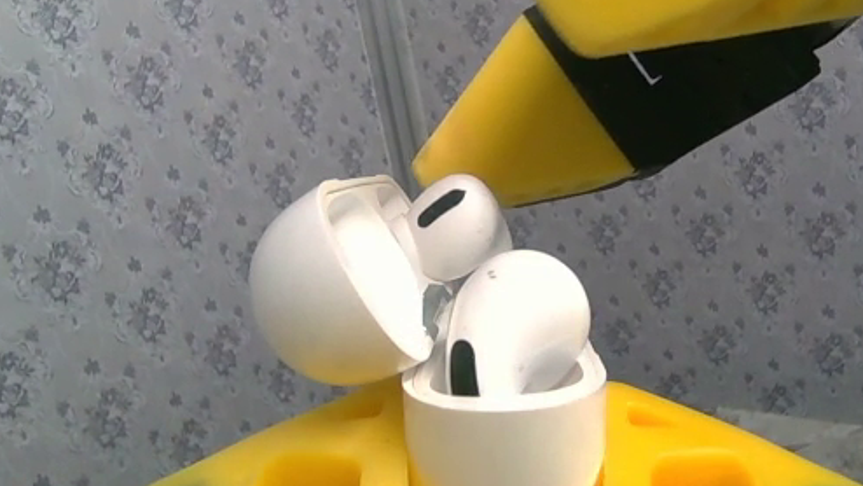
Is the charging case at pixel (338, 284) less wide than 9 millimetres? no
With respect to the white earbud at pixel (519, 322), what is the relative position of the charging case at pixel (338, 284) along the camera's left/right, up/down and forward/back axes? left by 19 millimetres, then up by 4 millimetres, then back by 1 millimetre
